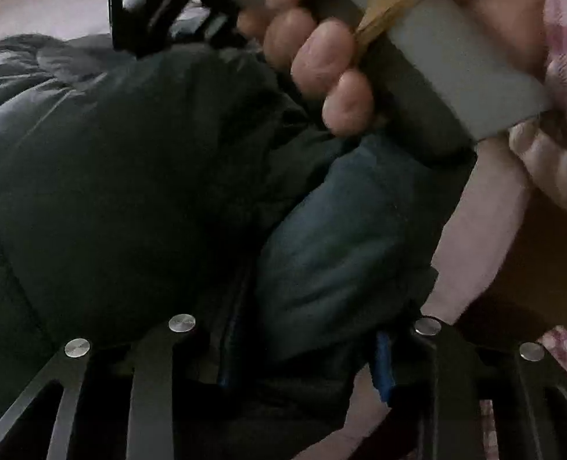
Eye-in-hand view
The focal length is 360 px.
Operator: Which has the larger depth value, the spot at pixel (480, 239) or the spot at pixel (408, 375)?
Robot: spot at pixel (480, 239)
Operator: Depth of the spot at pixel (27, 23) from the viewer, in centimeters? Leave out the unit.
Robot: 60.0
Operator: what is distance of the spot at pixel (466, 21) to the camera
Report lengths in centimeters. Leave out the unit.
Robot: 7.6
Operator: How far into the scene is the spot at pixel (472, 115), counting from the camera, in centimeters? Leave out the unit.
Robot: 8.3
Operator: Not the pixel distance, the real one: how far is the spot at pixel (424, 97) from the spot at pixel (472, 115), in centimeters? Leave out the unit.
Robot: 1.5
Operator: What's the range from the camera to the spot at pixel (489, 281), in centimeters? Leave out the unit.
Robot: 20.6
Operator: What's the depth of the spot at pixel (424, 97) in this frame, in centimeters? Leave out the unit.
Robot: 9.0
